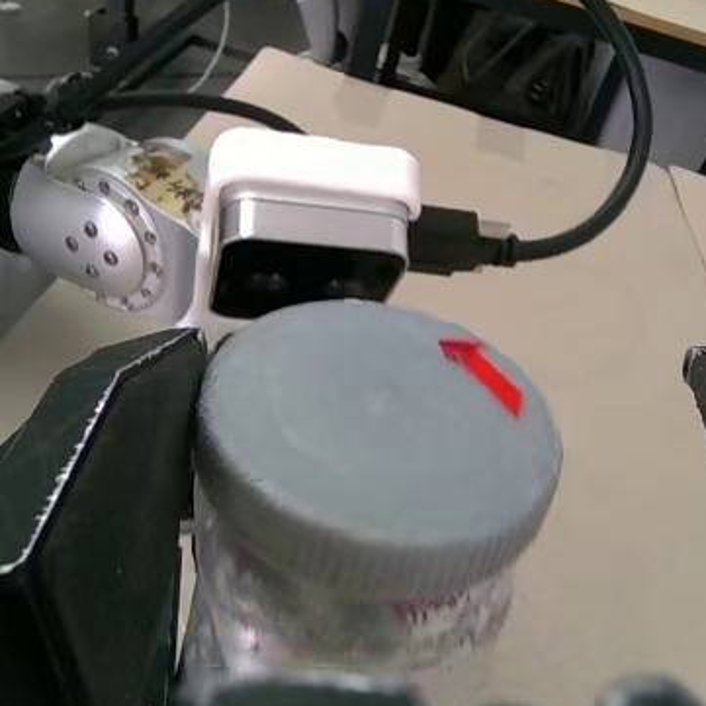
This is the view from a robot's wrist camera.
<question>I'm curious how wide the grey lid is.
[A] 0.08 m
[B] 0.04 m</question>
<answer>B</answer>
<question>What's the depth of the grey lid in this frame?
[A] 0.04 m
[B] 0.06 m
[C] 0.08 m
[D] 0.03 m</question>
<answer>C</answer>
